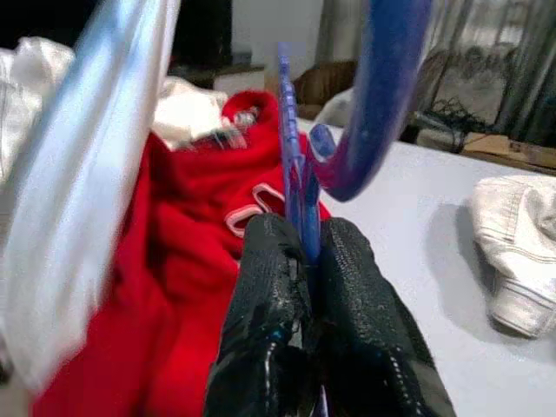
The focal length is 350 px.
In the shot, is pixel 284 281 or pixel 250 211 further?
pixel 250 211

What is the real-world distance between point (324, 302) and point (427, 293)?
0.33 meters

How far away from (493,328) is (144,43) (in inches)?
14.43

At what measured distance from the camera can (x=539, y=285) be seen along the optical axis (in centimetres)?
30.9

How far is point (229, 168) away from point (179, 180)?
0.216ft

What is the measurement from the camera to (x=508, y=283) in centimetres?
32.5

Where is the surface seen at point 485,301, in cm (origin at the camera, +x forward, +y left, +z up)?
(35.6, -21.0, -9.6)

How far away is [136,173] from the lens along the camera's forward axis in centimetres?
21.8

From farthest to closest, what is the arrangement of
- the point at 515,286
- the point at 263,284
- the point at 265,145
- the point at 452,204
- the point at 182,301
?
1. the point at 452,204
2. the point at 265,145
3. the point at 515,286
4. the point at 182,301
5. the point at 263,284

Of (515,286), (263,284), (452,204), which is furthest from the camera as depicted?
(452,204)

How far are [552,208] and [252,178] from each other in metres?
0.32

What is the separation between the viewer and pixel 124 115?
0.21 meters

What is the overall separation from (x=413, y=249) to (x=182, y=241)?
0.954 feet

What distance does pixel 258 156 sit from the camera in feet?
1.24

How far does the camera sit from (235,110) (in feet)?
1.62

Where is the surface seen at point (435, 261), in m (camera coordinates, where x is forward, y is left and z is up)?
(0.406, -0.182, -0.064)

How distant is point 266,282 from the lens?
6.4 cm

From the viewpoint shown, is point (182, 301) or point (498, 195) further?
point (498, 195)

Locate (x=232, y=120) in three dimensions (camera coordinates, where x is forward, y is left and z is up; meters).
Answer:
(0.484, 0.065, 0.121)

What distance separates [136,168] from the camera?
0.22m

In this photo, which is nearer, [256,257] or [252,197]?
[256,257]

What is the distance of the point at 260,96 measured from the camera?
48.6cm

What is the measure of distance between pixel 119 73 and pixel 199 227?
125 millimetres
